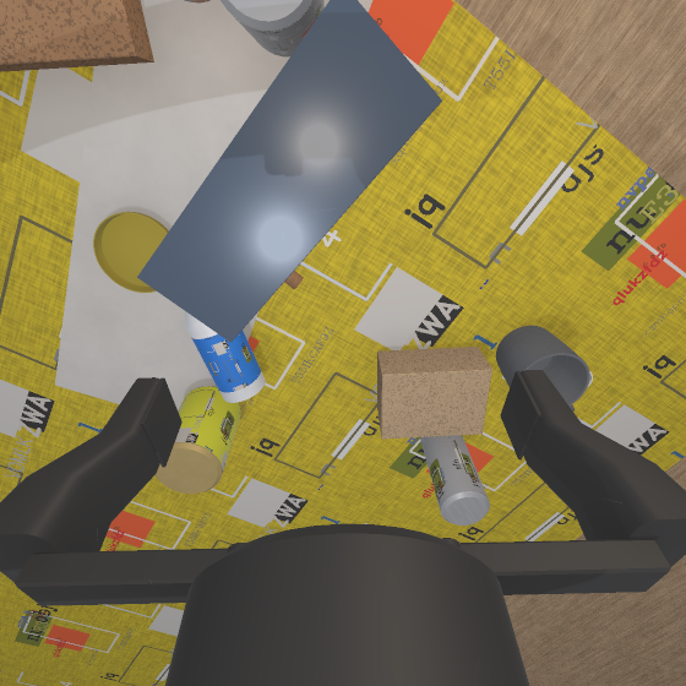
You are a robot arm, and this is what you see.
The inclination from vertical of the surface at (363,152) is 90 deg.
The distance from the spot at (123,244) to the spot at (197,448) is 23 centimetres.
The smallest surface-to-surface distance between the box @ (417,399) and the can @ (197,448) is 18 centimetres.
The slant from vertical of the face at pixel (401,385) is 90 deg.
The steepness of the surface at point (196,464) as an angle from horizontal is 0 deg.
